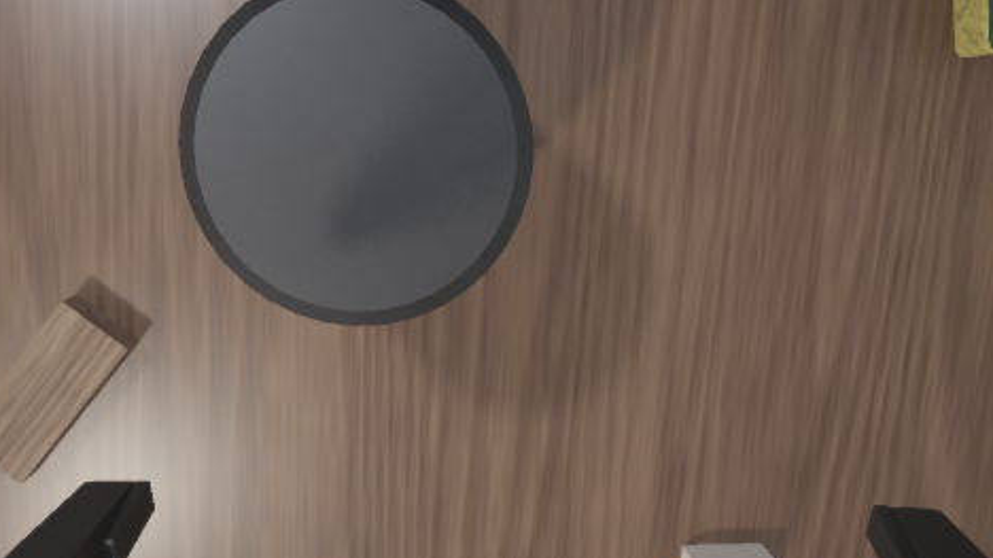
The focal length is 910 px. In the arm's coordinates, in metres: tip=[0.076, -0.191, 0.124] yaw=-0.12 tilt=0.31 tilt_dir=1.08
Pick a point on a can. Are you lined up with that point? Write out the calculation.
Can: pixel (355, 147)
Going straight down, the gripper lands at: (453, 307)
Error right in the picture ≈ -0.026 m
Error up in the picture ≈ 0.051 m
Picture right, in the arm's axes = (cos(yaw), sin(yaw)) = (cos(-0.12), sin(-0.12)) = (0.993, -0.120)
Picture up, in the arm's axes = (-sin(yaw), cos(yaw)) = (0.120, 0.993)
Move = error right * picture right + error up * picture up = -0.026 * (0.993, -0.120) + 0.051 * (0.120, 0.993) = (-0.020, 0.054) m
Goal = tip + move = (0.076, -0.191) + (-0.020, 0.054) = (0.056, -0.137) m
Distance to move = sqrt((-0.020)^2 + 0.054^2) = 0.058 m
Lined up (within 0.02 m)? 0.058 >= 0.02, so no
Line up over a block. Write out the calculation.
Block: pixel (47, 389)
Going straight down, the gripper lands at: (453, 307)
Error right in the picture ≈ -0.129 m
Error up in the picture ≈ -0.026 m
Picture right, in the arm's axes = (cos(yaw), sin(yaw)) = (cos(-0.12), sin(-0.12)) = (0.993, -0.120)
Picture up, in the arm's axes = (-sin(yaw), cos(yaw)) = (0.120, 0.993)
Move = error right * picture right + error up * picture up = -0.129 * (0.993, -0.120) + (-0.026) * (0.120, 0.993) = (-0.131, -0.010) m
Goal = tip + move = (0.076, -0.191) + (-0.131, -0.010) = (-0.055, -0.201) m
Distance to move = sqrt((-0.131)^2 + (-0.010)^2) = 0.131 m
Lined up before the move (within 0.02 m)? 0.131 >= 0.02, so no
